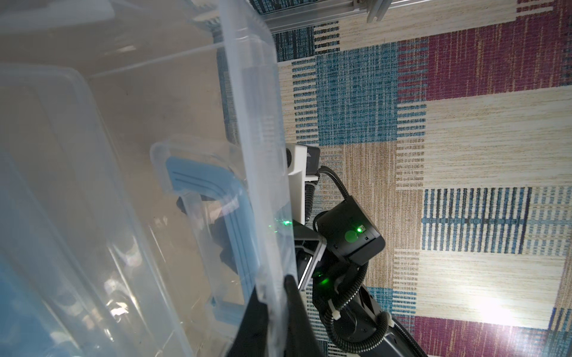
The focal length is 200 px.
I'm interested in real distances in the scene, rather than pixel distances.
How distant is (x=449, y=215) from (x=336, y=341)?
0.461 m

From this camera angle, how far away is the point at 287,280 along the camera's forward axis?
8.6 centimetres

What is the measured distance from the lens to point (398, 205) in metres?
0.531

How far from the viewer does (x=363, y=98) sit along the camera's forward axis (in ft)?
1.654

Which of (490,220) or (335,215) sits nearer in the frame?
(335,215)

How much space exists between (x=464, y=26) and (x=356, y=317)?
1.936 ft

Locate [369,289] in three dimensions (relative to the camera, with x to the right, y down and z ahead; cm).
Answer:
(28.4, 33.0, 59.7)

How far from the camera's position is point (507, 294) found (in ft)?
1.693

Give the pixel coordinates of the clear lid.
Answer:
(257, 123)

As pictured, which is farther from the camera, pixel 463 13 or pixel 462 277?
pixel 462 277

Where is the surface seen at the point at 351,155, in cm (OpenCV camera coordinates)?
(20.5, -4.2, 53.6)

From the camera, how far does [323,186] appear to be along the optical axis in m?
0.568

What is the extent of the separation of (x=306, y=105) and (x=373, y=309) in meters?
0.438

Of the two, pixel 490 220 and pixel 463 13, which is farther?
pixel 490 220

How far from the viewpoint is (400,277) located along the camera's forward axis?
0.569 metres

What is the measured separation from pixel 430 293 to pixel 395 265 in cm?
11.8

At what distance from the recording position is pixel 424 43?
0.455 meters

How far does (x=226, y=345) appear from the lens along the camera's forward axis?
0.651 ft
